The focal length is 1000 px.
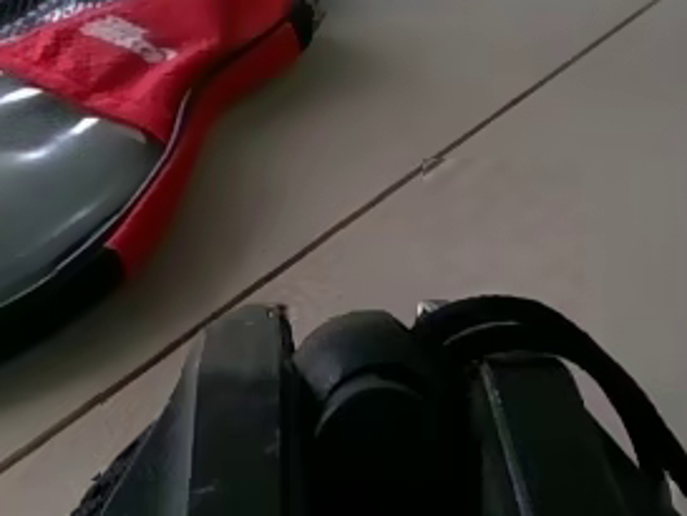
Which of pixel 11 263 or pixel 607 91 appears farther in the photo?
pixel 607 91

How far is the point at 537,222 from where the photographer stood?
0.34 m

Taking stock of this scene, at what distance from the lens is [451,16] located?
1.548 ft

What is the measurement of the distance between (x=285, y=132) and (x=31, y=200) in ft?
0.36

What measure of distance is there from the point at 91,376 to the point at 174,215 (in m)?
0.07

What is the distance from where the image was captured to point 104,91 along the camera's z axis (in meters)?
0.35

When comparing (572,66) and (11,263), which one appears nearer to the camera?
(11,263)

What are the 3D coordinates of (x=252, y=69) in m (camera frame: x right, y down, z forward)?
(-0.035, -0.072, 0.383)

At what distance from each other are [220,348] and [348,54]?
35.8cm

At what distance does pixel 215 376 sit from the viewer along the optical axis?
0.08m

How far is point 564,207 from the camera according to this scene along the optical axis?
13.84 inches

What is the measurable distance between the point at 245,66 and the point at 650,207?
15.5 cm

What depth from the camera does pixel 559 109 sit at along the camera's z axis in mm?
409

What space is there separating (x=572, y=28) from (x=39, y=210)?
0.28 metres

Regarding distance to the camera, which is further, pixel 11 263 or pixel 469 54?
pixel 469 54

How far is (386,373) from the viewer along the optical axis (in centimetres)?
7.9

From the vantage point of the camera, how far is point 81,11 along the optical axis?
0.39 m

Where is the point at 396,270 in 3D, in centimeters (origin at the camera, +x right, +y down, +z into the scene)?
(1.6, 0.4, 31.5)

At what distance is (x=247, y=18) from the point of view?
39.3 cm

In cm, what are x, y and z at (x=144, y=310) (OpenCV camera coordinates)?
(-5.9, 1.6, 28.9)

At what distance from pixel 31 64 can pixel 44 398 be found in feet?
0.50
